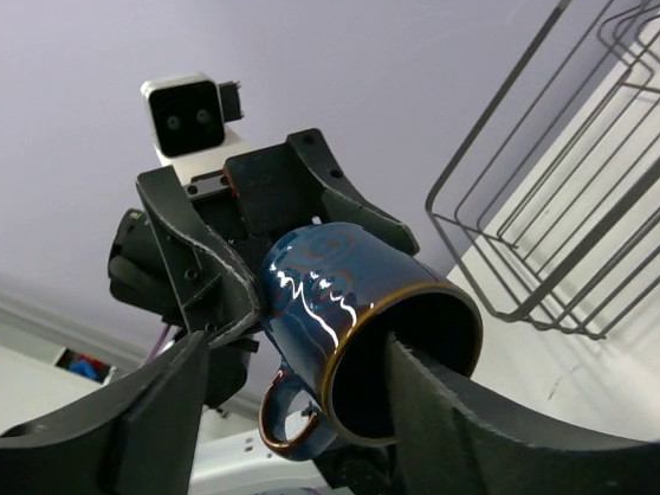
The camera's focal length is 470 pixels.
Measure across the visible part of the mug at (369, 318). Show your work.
Real size: about 7.5 cm
Edges: (369, 233), (371, 445)
Size in the image = sqrt((371 - 369)^2 + (445 - 233)^2) = 212 px
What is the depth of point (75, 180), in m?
0.63
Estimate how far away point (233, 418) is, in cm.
82.2
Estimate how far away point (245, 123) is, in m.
0.59
